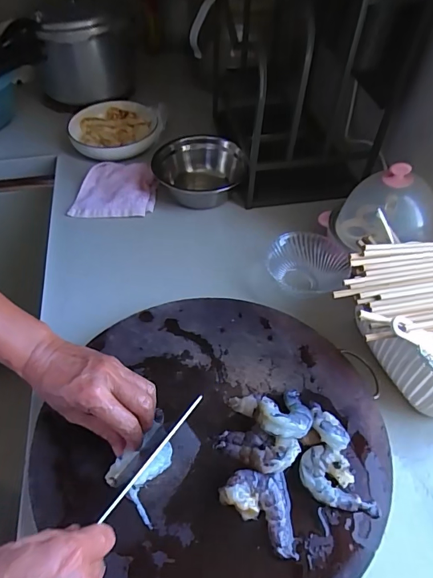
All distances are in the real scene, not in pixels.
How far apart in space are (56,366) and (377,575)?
1.238 ft

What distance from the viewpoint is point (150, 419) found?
1.299 feet

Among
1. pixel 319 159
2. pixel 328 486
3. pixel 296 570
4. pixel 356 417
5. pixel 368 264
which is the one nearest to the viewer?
pixel 296 570

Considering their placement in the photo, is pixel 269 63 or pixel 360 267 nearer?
pixel 360 267

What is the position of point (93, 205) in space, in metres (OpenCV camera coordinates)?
(-0.229, -0.148, 0.760)

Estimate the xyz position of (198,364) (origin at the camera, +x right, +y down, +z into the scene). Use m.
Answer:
(-0.024, 0.095, 0.496)

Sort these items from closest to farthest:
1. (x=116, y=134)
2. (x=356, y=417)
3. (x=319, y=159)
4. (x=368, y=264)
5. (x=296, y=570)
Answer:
(x=296, y=570) → (x=356, y=417) → (x=368, y=264) → (x=319, y=159) → (x=116, y=134)

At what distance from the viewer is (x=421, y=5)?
0.585 m

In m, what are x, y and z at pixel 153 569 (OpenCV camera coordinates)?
(-0.058, 0.258, 0.348)

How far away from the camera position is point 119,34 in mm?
942

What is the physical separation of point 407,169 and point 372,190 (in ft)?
0.206

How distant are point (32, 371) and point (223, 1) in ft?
2.552

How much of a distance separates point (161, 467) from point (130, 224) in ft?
1.512

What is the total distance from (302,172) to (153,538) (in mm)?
598

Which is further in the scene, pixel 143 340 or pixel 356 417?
pixel 143 340

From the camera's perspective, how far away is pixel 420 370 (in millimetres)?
466

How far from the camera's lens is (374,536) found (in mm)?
377

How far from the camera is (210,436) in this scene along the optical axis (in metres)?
0.437

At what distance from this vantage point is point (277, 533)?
0.365 m

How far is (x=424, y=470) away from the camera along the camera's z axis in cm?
46.2

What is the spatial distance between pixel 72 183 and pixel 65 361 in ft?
1.771

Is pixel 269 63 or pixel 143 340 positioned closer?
pixel 143 340

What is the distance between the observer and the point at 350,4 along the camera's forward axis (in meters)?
0.680
